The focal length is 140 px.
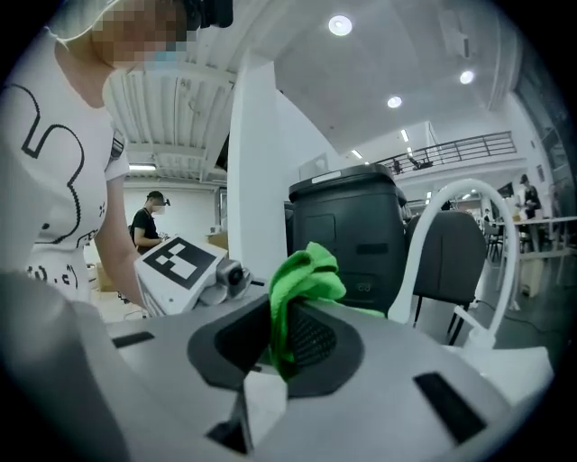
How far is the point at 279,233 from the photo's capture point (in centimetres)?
66.2

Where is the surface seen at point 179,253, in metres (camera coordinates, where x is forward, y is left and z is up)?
(0.116, 0.101, -0.022)

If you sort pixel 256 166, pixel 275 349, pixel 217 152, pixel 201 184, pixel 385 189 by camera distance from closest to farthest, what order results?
1. pixel 275 349
2. pixel 385 189
3. pixel 256 166
4. pixel 217 152
5. pixel 201 184

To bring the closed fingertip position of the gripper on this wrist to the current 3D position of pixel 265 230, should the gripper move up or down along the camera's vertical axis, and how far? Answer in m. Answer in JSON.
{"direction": "up", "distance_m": 0.055}

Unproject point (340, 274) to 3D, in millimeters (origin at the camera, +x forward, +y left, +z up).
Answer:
(538, -249, -187)

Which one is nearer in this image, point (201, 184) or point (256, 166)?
point (256, 166)

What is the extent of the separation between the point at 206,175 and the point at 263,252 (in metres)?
3.224

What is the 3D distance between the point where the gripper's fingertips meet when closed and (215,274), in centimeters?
5.7

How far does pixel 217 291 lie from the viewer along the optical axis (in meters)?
0.108

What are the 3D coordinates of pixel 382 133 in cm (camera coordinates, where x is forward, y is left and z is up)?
(369.8, -372.1, 360.9)

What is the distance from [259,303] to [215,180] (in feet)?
12.417

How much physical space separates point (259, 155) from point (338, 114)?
16.195ft

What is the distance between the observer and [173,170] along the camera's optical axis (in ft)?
8.351

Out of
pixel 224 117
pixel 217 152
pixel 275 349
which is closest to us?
pixel 275 349

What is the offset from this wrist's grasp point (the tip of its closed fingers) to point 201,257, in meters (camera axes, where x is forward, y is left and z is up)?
(0.018, 0.074, 0.026)

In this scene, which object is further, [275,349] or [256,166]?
[256,166]

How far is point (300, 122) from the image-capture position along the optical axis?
225.6 centimetres

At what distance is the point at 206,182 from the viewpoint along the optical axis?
312.0cm

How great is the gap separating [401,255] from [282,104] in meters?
3.018

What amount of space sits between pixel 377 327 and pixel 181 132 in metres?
2.981

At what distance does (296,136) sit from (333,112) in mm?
2913

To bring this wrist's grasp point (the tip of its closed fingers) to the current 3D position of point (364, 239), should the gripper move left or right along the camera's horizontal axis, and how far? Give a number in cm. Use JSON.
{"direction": "right", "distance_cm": 33.0}

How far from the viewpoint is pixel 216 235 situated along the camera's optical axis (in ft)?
4.817

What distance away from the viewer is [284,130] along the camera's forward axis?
201.4cm

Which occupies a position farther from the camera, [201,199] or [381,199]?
[201,199]

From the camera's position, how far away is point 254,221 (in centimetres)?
58.6

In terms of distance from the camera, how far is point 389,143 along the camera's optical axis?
12.421ft
